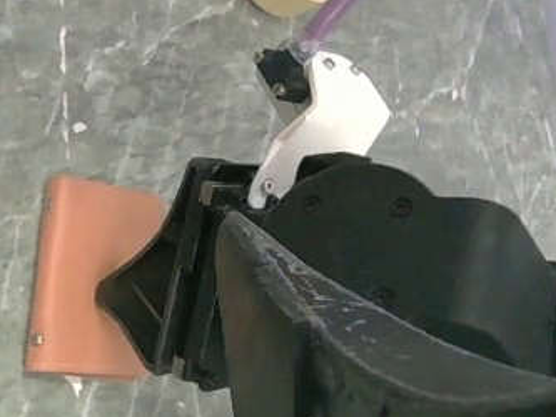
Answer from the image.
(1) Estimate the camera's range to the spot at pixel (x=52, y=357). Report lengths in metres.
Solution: 0.373 metres.
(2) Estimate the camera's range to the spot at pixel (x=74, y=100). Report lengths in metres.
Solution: 0.415 metres.
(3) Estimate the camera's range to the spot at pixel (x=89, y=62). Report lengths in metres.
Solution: 0.426 metres.
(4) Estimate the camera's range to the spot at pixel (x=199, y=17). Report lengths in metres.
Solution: 0.495 metres.
